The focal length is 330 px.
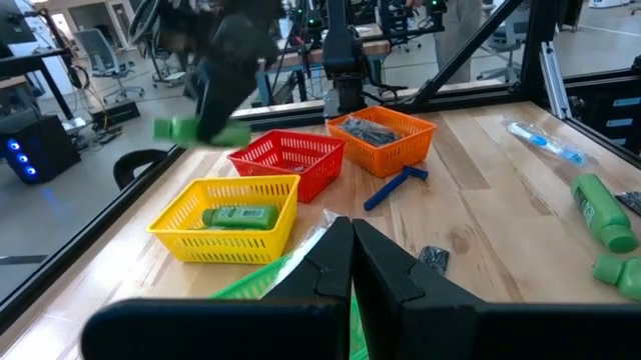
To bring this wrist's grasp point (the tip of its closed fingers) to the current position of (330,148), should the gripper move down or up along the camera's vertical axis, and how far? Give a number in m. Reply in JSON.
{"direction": "up", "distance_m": 0.072}

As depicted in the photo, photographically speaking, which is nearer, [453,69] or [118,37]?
[453,69]

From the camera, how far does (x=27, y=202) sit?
250.3cm

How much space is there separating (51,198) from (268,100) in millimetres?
2047

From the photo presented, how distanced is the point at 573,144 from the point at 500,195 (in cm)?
18.9

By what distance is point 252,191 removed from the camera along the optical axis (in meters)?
0.429

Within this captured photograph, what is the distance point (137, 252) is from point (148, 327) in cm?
44.6

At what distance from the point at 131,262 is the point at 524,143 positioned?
590 mm

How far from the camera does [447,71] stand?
651mm

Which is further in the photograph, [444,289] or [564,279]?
[564,279]

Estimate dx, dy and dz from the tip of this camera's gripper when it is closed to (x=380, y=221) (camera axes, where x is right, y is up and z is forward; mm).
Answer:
(60, -28, 288)

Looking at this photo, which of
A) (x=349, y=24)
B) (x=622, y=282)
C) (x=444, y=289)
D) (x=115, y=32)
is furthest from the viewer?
(x=115, y=32)

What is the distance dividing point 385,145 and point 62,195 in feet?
9.712

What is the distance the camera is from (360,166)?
52.3 centimetres

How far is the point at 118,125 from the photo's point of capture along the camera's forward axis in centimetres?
375.9

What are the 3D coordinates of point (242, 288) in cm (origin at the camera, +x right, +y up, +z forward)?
(-6.6, -8.8, 26.8)

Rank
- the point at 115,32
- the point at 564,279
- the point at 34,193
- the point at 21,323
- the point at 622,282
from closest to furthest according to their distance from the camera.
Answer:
the point at 622,282 → the point at 564,279 → the point at 21,323 → the point at 34,193 → the point at 115,32

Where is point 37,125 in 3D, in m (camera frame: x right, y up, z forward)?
(-2.468, 0.497, 2.781)

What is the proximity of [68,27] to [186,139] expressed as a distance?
4.883 meters

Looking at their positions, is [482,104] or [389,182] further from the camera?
[482,104]

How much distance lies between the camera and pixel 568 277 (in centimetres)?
28.9

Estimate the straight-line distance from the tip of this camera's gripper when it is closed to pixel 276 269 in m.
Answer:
0.182

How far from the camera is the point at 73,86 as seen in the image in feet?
11.776

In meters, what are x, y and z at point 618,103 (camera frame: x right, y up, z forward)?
(0.587, 0.158, 0.637)

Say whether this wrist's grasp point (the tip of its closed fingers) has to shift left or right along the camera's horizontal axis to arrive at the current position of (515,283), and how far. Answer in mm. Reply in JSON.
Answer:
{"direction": "right", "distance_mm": 165}

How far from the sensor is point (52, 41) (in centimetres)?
344.8

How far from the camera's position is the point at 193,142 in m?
0.335
